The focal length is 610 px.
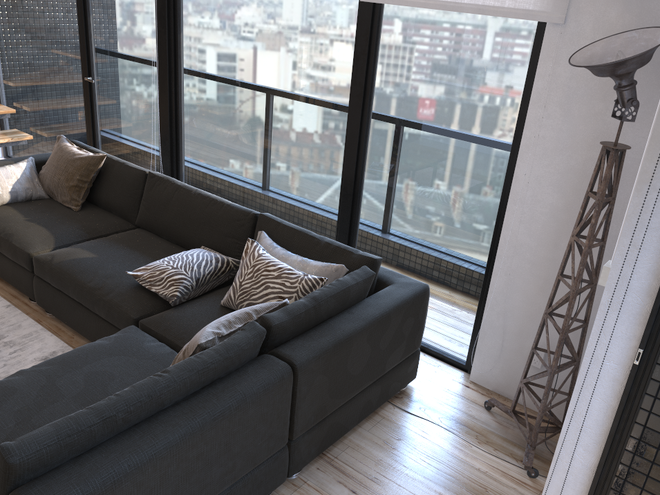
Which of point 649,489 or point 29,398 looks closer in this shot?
point 649,489

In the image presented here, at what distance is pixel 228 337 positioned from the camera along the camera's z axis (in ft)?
7.59

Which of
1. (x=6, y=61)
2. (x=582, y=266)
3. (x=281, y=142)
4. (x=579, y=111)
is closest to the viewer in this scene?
(x=582, y=266)

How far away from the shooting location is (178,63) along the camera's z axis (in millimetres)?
4163

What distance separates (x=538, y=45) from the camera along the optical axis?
2650mm

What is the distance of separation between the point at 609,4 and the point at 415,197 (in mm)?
1275

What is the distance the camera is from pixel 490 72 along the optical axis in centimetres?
285

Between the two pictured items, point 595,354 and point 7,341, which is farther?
point 7,341

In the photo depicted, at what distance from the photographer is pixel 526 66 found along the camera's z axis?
273 cm

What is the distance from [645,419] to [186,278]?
2.08 m

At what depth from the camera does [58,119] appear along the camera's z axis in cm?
533

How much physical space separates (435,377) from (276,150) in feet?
5.52

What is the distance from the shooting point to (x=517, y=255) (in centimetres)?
290

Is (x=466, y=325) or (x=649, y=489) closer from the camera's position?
(x=649, y=489)

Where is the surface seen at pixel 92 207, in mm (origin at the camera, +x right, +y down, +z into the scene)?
(-1583, -264, 4092)

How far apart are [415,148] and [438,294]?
0.80m

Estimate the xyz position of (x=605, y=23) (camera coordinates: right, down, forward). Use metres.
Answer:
(1.08, -0.88, 2.42)

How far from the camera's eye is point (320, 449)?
8.43 feet

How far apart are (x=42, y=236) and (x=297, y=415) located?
2.11m

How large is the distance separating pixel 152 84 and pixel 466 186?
8.29 ft

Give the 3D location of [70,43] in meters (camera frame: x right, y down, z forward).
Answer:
(-2.06, -1.62, 4.91)

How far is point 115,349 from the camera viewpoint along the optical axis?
101 inches

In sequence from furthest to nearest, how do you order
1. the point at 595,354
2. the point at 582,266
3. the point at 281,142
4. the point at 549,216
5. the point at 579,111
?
the point at 281,142 → the point at 549,216 → the point at 579,111 → the point at 582,266 → the point at 595,354
